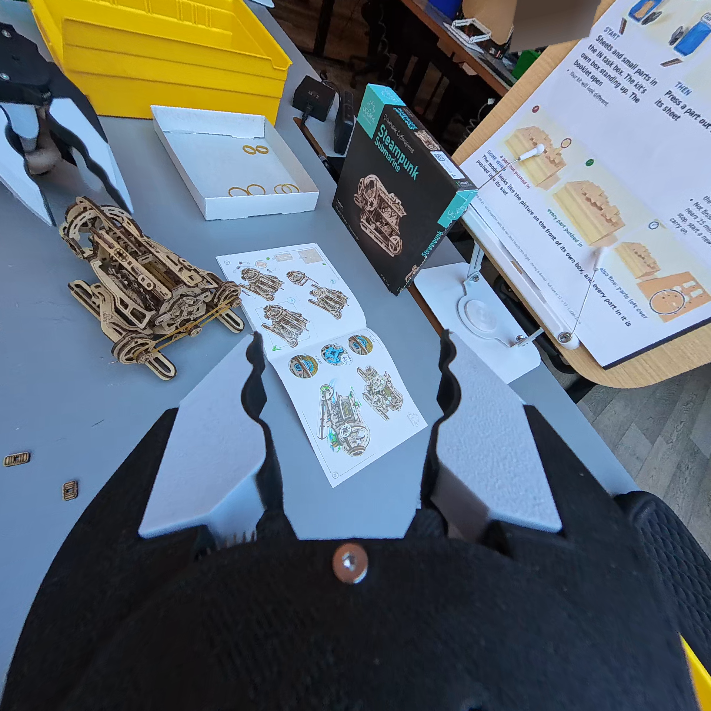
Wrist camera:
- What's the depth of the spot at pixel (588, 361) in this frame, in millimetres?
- 313 millimetres
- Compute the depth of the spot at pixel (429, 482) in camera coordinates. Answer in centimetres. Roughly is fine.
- 8 centimetres
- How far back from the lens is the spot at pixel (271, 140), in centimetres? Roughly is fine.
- 50 centimetres
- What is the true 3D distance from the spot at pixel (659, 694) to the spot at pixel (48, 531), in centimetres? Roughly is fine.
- 32 centimetres
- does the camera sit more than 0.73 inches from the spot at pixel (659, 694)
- yes
